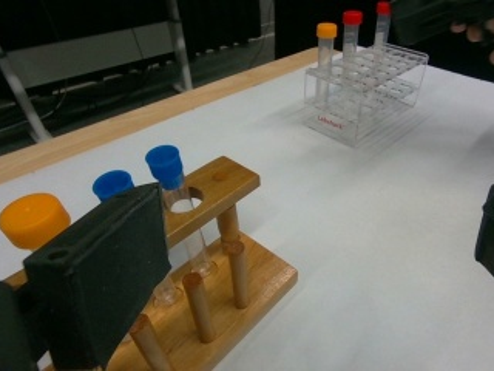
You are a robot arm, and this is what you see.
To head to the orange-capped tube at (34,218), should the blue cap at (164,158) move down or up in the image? Down.
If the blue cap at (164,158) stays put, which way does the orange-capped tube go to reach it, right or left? Right.
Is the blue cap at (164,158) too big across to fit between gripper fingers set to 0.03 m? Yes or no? No.
